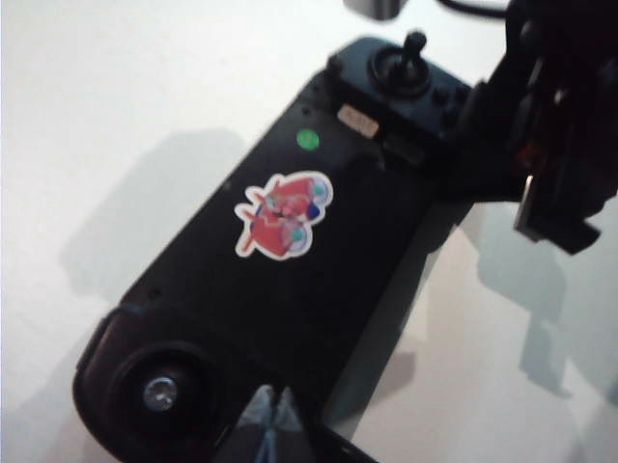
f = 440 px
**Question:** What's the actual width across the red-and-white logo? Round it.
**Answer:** About 4 cm across.

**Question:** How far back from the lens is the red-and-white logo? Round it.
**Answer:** It's roughly 18 cm from the lens.

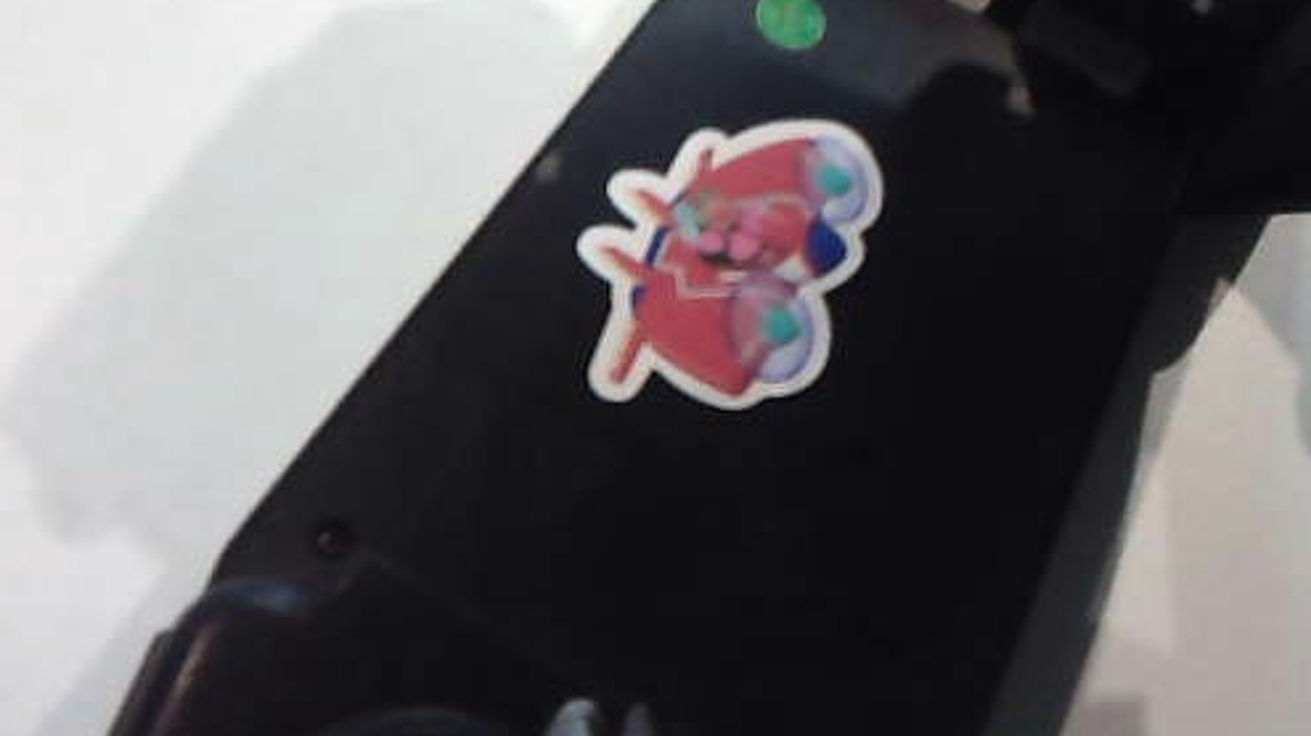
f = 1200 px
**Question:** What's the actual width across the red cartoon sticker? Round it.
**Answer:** About 4 cm across.

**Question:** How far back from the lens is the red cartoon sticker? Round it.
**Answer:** It's roughly 15 cm from the lens.

